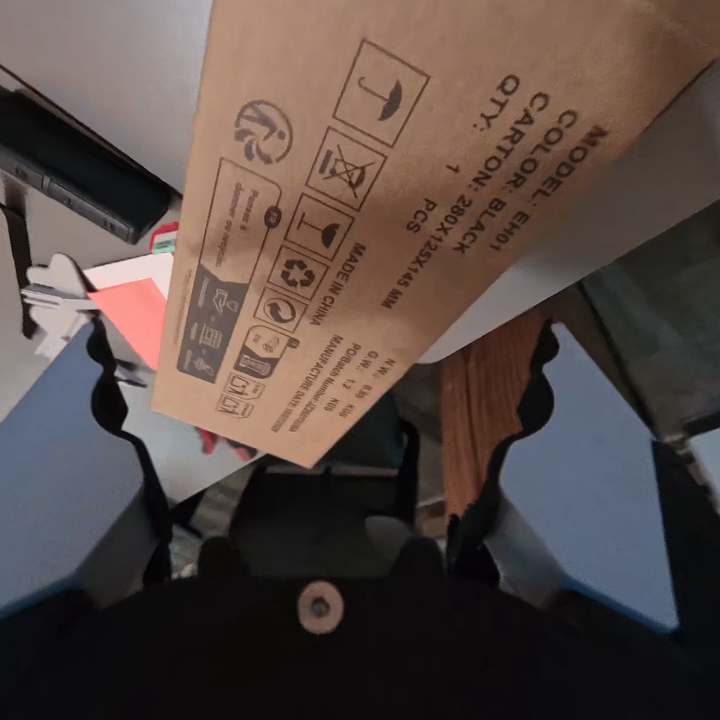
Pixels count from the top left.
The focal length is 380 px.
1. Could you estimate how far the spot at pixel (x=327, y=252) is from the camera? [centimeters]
15.2
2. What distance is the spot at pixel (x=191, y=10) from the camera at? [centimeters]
20.6
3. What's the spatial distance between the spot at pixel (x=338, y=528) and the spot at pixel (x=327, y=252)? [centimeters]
95.4
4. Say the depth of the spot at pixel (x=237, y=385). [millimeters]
223
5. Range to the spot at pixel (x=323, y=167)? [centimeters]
12.7
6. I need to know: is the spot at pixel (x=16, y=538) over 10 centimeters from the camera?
no
